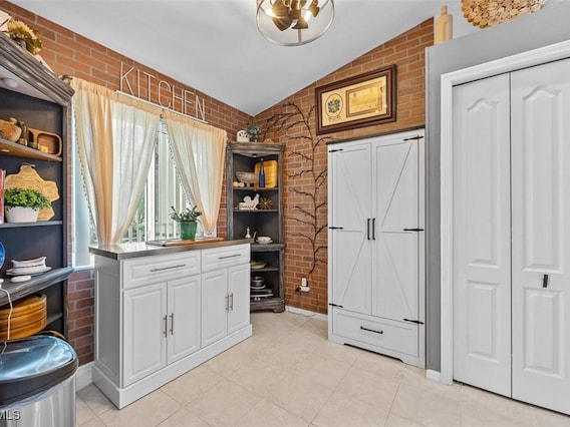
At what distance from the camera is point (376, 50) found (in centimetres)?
305

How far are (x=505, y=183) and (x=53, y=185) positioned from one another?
10.1ft

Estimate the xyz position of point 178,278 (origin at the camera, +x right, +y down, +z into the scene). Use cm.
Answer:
(-86, 52, 216)

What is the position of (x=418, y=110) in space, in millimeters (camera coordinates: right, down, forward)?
(1335, -1033, 2822)

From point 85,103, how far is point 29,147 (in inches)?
25.8

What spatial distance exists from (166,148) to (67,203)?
1078 mm

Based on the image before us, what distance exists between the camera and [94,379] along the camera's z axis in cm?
203

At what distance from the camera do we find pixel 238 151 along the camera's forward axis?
3.48 metres

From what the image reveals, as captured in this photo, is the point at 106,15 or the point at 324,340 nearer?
the point at 106,15

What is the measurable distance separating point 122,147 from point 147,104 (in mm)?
524

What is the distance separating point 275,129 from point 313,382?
2975mm

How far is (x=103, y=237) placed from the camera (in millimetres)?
2127

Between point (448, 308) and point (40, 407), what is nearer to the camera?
point (40, 407)

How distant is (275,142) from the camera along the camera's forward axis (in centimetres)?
374

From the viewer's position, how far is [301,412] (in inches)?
70.1

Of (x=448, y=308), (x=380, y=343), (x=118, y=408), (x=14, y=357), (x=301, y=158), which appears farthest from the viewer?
(x=301, y=158)

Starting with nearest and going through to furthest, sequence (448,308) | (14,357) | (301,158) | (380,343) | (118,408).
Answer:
(14,357), (118,408), (448,308), (380,343), (301,158)

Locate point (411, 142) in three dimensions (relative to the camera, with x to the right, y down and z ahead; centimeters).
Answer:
(106, -60, 236)

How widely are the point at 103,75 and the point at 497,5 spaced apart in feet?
9.96

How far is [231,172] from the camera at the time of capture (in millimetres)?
3462

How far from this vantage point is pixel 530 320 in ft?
6.27

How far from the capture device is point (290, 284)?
364 cm
